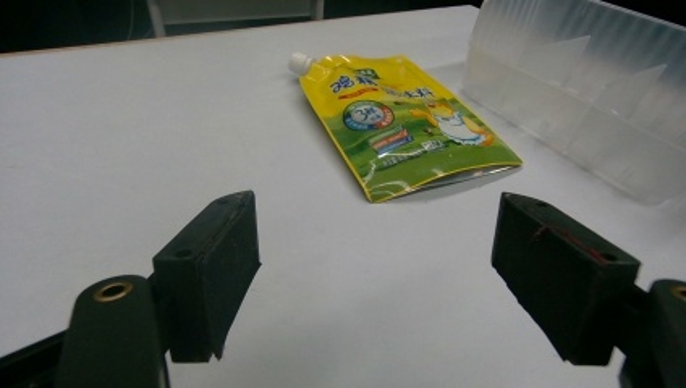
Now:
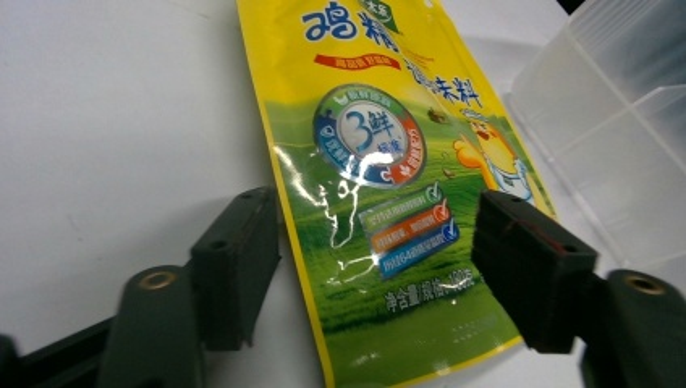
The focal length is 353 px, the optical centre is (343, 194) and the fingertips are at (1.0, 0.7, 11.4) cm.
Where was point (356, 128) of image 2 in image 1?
[360, 115]
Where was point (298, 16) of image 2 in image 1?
[328, 86]
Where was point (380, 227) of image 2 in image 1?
[375, 142]
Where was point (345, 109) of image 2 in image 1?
[354, 110]
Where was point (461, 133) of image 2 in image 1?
[415, 107]
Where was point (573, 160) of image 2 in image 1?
[508, 107]
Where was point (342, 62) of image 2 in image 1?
[349, 95]
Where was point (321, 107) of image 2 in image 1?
[344, 112]
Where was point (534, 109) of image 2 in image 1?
[475, 90]
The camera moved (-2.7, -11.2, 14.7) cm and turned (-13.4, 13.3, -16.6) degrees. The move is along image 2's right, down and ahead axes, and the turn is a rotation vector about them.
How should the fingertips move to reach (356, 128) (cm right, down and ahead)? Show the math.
Match in image 1: (360, 115)
Lens distortion: small
Without the rotation = (360, 115) rotated by (13.4, -13.3, 16.6) degrees = (313, 18)
Parallax in y = 18 - 128 = -110 px
Pixels from centre = 18 - 194 = -176 px
Depth = (focal length * move down - pixels from centre * move ahead) / parallax = (353 * (-11.2) - (-176) * 14.7) / (-110) = (-3953.6 - (-2587.2)) / (-110) = -1366.4 / (-110) = 12.4 cm
Right of the camera = (x - centre x) * depth / focal length = (356 - 343) * 12.4 / 353 = 0.5 cm
Down from the camera = (y - centre y) * depth / focal length = (128 - 194) * 12.4 / 353 = -2.3 cm
Offset = (right, down, depth) - fingertips = (0.5, -2.3, 12.4) - (1.0, 0.7, 11.4) = (-0.5, -3.0, 1.0) cm
Is that point where the fingertips would close? no
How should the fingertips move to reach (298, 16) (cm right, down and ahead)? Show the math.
Match in image 1: (328, 86)
Lens distortion: small
Without the rotation = (328, 86) rotated by (13.4, -13.3, 16.6) degrees = (288, -30)
Parallax in y = -30 - 16 = -46 px
Pixels from centre = -30 - 194 = -224 px
Depth = (focal length * move down - pixels from centre * move ahead) / parallax = (353 * (-11.2) - (-224) * 14.7) / (-46) = (-3953.6 - (-3292.8)) / (-46) = -660.8 / (-46) = 14.4 cm
Right of the camera = (x - centre x) * depth / focal length = (298 - 343) * 14.4 / 353 = -1.8 cm
Down from the camera = (y - centre y) * depth / focal length = (16 - 194) * 14.4 / 353 = -7.3 cm
Offset = (right, down, depth) - fingertips = (-1.8, -7.3, 14.4) - (1.0, 0.7, 11.4) = (-2.8, -8.0, 3.0) cm
Is that point where the fingertips would close? no
